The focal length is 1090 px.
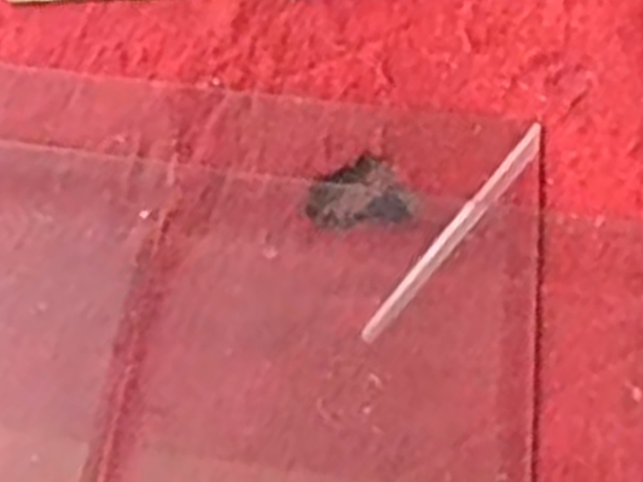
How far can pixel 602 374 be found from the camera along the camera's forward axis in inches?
25.95

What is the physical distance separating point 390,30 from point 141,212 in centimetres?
24.3

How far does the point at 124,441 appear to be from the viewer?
64.2 cm

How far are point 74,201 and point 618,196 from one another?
0.37 m

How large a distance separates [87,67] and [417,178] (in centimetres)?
26.3

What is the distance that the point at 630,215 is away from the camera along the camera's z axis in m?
0.73

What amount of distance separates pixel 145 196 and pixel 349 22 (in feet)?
0.71

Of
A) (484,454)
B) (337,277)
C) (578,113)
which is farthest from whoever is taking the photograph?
(578,113)

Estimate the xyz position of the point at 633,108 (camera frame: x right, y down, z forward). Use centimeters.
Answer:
(22.5, -9.5, 77.9)

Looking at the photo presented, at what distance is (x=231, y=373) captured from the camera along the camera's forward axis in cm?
66.4

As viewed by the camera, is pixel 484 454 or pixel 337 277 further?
pixel 337 277

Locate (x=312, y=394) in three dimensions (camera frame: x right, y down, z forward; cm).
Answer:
(-0.5, 9.1, 65.5)

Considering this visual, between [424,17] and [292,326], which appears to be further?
[424,17]

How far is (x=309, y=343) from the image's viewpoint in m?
0.67

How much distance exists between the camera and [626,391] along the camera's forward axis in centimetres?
65.6

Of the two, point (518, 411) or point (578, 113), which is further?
point (578, 113)

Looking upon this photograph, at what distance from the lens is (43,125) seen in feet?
2.53

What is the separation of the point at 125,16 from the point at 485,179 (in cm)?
30.8

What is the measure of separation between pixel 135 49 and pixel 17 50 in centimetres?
8.9

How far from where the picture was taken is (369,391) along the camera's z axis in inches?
25.80

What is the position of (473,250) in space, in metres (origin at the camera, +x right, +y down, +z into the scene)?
(0.099, 0.006, 0.711)

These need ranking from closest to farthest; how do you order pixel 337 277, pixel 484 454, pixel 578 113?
pixel 484 454 → pixel 337 277 → pixel 578 113

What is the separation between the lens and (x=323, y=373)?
662 mm
